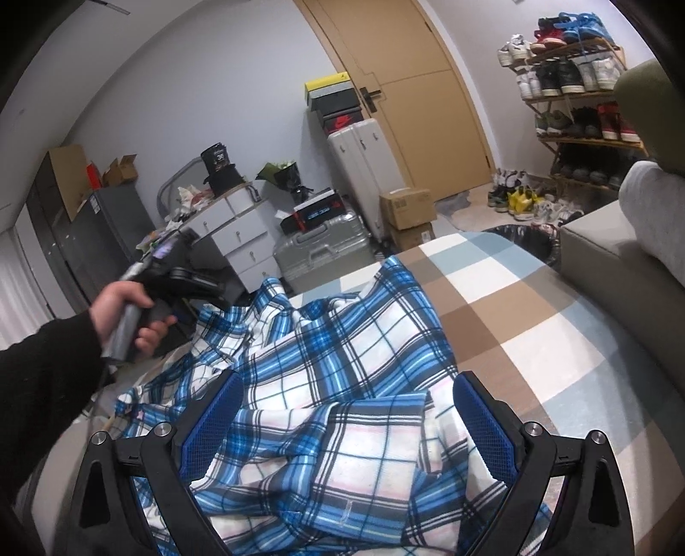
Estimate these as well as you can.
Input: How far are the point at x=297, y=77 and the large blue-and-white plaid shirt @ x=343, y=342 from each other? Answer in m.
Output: approx 1.963 m
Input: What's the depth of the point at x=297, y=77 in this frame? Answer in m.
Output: Close to 1.356 m.
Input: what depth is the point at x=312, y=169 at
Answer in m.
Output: 1.681 m, roughly.
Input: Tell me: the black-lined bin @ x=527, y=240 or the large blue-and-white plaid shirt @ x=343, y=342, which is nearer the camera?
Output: It's the large blue-and-white plaid shirt.
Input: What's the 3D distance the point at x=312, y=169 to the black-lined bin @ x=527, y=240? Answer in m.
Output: My estimate is 1.527 m.
